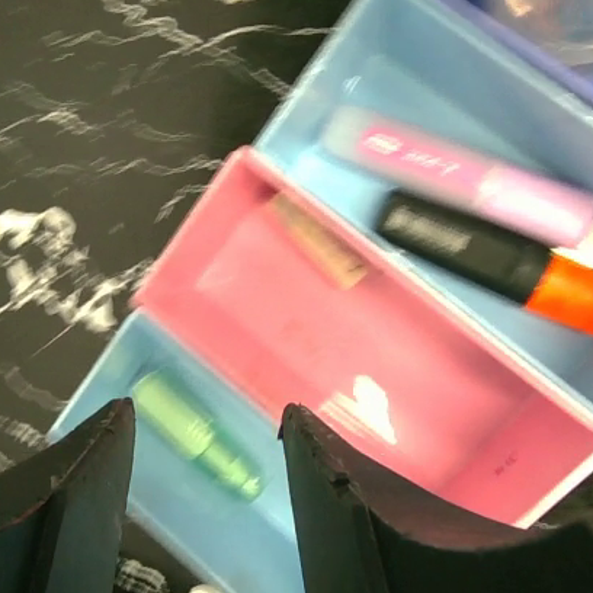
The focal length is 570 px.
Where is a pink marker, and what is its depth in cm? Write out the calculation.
Location: (551, 212)
Endpoints: (453, 206), (474, 153)
Apparent span = sqrt((474 - 453)^2 + (206 - 153)^2) = 57 px
Real span ≈ 2.3 cm
Distance from the camera = focal length * real span / apparent span = 570 * 2.3 / 57 = 23.0 cm
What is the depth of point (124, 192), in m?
0.304
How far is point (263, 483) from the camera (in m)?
0.301
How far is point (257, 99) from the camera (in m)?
0.278
